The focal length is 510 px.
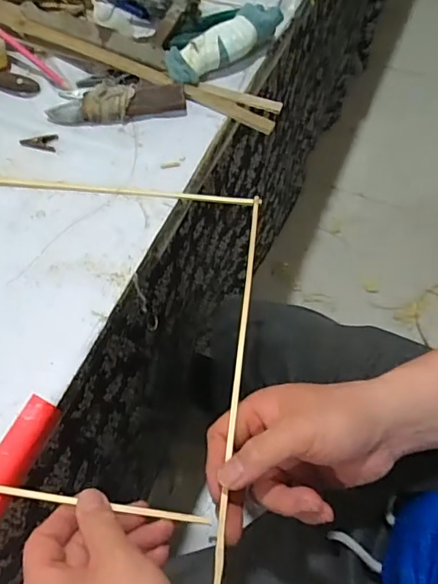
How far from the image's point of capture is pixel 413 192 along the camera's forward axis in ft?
5.105

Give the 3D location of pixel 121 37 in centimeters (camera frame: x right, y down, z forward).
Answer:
(-11.5, -29.9, 58.0)

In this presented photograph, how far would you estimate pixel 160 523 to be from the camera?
0.351 metres

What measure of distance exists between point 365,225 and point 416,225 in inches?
5.83

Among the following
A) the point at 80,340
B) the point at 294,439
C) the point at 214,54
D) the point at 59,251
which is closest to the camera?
the point at 294,439

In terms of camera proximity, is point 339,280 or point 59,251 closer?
point 59,251

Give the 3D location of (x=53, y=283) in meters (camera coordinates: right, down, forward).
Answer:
(-0.145, -0.008, 0.439)

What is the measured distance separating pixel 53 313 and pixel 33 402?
7.8 cm

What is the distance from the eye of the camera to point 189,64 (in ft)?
1.840

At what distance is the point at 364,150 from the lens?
5.339 ft

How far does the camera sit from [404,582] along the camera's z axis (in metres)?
0.392

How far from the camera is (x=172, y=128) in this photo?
540mm

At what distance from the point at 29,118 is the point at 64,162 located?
0.086m

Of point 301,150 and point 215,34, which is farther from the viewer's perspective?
point 301,150

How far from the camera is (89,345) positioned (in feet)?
1.349

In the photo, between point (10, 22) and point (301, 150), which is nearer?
point (10, 22)

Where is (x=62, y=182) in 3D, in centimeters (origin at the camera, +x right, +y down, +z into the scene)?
(-15.7, -11.0, 49.6)

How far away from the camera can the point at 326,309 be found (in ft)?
4.307

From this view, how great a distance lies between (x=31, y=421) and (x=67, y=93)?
0.375m

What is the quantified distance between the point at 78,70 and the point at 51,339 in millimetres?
353

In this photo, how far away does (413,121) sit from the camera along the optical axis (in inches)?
68.26

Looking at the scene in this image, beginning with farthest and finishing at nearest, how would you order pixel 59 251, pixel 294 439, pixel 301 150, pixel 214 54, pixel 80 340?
pixel 301 150 > pixel 214 54 > pixel 59 251 > pixel 80 340 > pixel 294 439

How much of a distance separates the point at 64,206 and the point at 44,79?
203mm
